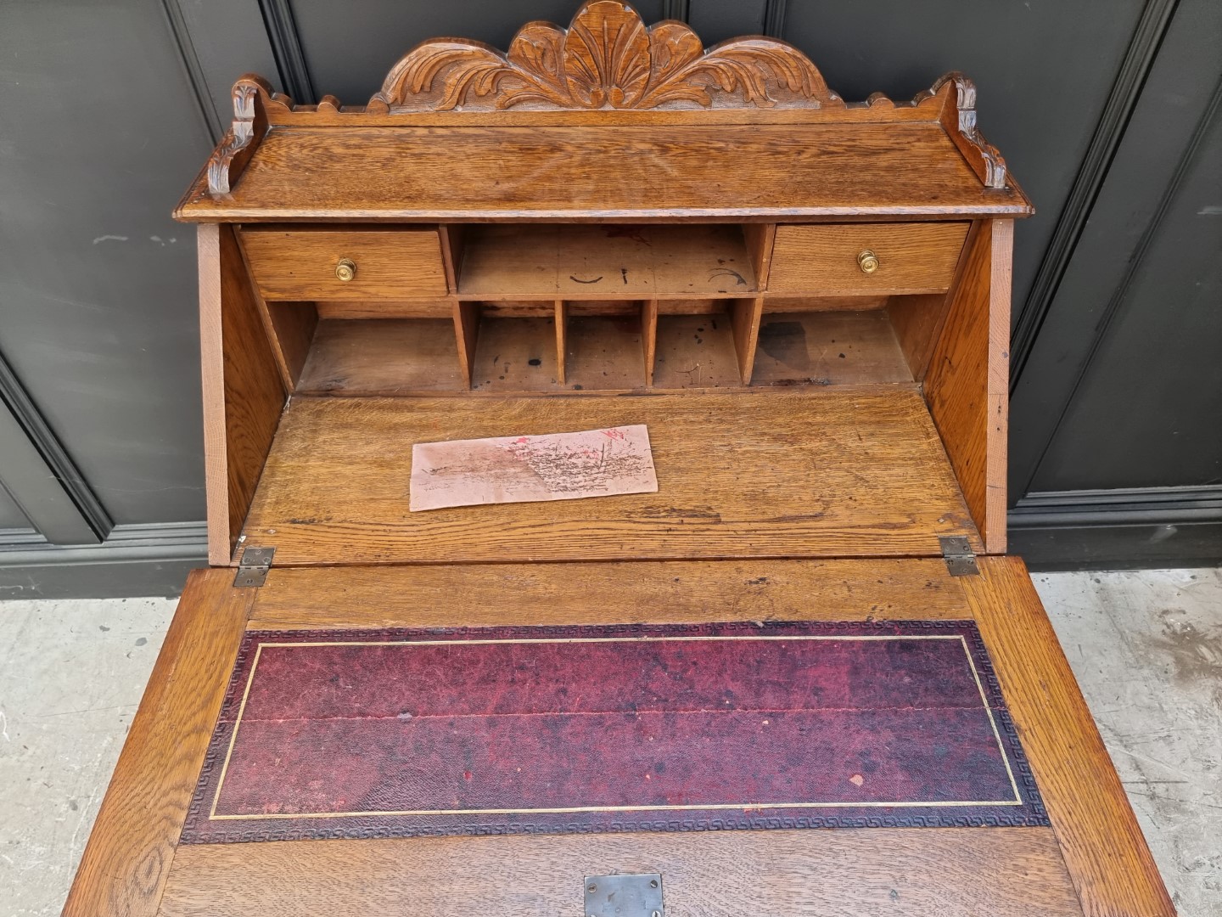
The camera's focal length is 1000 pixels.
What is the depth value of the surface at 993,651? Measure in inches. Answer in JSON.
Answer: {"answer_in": 33.4}
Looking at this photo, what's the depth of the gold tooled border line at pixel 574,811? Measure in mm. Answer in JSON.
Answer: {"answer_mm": 769}
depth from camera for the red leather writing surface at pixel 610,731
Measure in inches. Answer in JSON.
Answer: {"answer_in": 31.7}
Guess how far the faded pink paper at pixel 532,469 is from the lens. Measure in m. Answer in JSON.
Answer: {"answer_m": 0.970}
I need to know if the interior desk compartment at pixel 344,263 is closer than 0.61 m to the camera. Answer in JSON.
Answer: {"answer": false}
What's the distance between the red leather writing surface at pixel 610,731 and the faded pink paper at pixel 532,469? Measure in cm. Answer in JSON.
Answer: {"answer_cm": 27.8}
